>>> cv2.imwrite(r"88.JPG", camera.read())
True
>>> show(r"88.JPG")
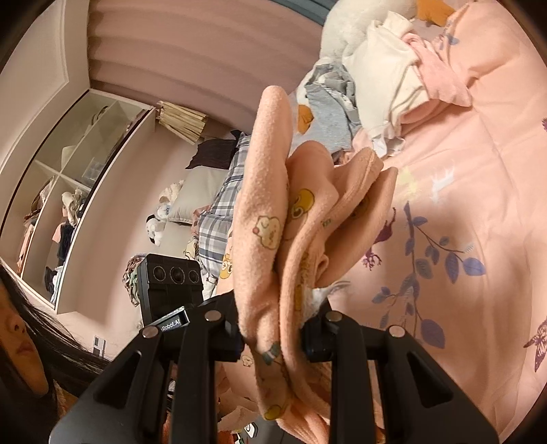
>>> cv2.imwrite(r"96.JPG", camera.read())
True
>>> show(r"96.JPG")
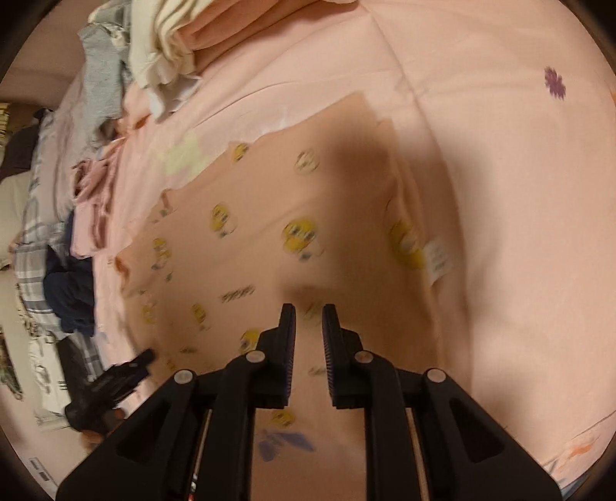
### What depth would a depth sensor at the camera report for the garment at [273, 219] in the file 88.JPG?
3.1 inches.

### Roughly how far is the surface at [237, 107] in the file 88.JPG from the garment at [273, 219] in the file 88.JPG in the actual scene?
61.9 inches.

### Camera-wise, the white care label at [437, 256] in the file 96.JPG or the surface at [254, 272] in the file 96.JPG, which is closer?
The white care label at [437, 256] in the file 96.JPG.

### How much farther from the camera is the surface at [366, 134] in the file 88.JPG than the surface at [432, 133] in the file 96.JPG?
13.2 inches.

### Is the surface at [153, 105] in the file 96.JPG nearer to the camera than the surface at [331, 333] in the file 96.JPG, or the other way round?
The surface at [331, 333] in the file 96.JPG.

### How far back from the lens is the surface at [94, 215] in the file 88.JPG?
39.8 inches.

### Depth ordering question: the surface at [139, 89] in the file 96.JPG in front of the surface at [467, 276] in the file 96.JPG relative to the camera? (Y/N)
N.

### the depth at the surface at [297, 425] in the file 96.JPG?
6.5 inches.

